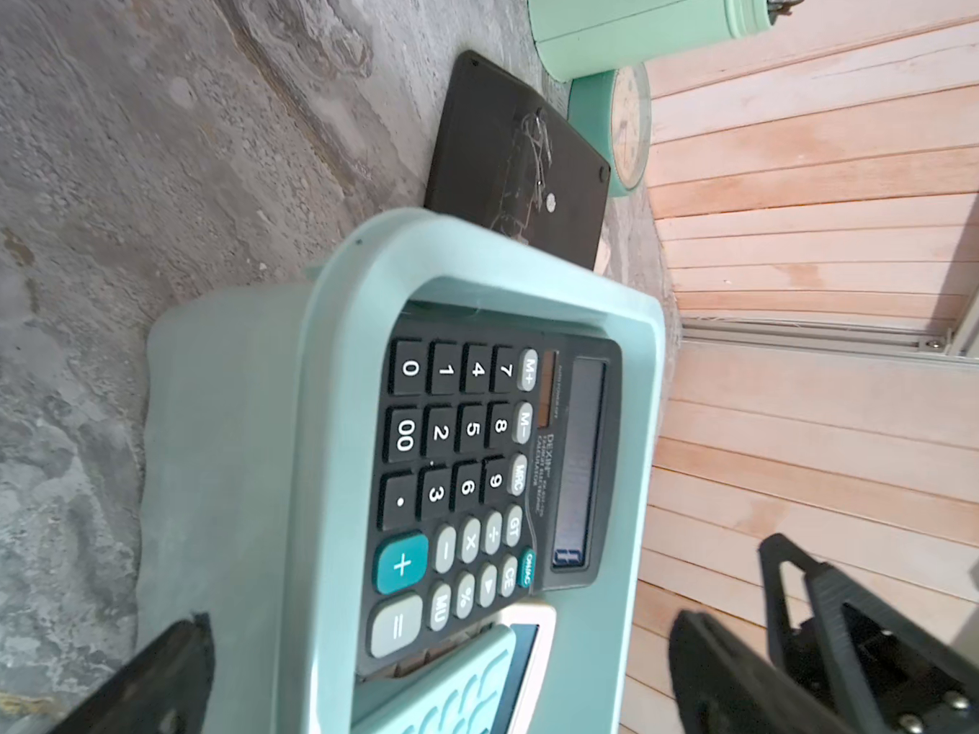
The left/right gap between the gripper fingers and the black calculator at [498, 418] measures 0.023 m to the right.
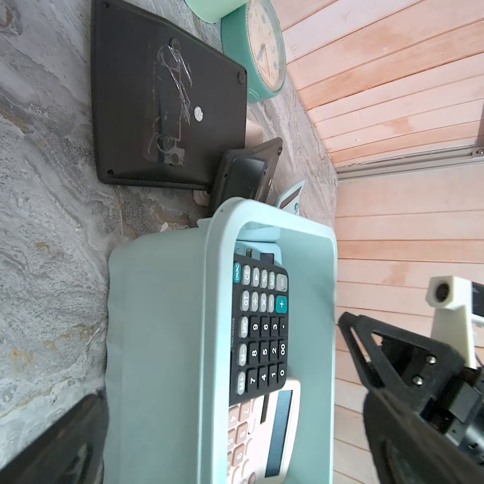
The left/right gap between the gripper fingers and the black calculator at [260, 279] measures 0.021 m to the right.
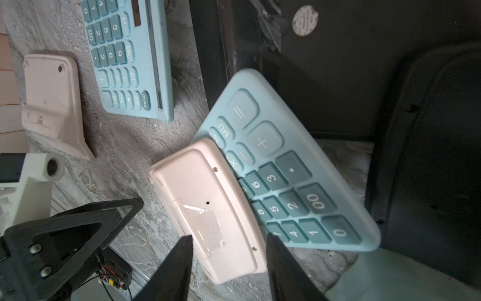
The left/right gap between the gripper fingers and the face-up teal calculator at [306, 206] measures 0.046 m to the right.
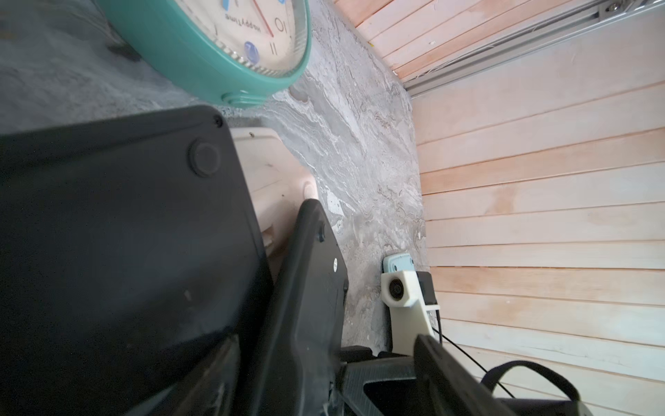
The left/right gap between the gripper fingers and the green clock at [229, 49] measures 0.045 m to the left.
